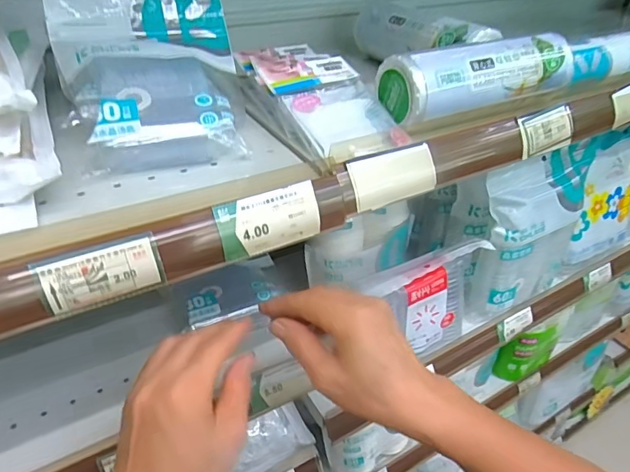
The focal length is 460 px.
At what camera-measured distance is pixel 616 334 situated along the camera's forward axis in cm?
119.3

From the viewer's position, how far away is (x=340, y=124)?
354 millimetres

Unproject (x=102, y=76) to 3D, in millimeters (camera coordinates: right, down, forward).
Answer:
(-155, -116, 341)

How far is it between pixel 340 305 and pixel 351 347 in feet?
0.092

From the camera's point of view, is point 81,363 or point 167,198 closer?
point 167,198

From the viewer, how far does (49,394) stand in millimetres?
408

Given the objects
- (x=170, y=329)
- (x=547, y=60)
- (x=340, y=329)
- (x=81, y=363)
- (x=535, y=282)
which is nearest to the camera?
(x=340, y=329)

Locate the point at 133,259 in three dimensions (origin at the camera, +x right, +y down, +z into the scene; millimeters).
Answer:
(-105, 14, 269)

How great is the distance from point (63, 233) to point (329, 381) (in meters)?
0.189

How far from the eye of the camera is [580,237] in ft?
2.183

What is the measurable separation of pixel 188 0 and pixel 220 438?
35.3 centimetres

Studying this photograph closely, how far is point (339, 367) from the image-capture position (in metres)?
0.290

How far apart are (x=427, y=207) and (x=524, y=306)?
7.82 inches

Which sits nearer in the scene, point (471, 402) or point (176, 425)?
point (176, 425)

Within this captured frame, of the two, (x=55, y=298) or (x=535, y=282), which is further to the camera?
(x=535, y=282)

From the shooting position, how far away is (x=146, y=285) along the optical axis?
0.275 meters

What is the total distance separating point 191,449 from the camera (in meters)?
0.258

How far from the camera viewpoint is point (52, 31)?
36.2cm

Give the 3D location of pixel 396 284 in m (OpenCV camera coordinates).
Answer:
(0.087, 0.052, 0.485)

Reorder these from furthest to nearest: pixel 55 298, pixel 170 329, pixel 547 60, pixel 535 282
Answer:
1. pixel 535 282
2. pixel 170 329
3. pixel 547 60
4. pixel 55 298

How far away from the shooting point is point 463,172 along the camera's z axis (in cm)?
45.9

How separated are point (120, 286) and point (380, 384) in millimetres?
169

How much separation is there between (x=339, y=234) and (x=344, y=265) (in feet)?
0.142
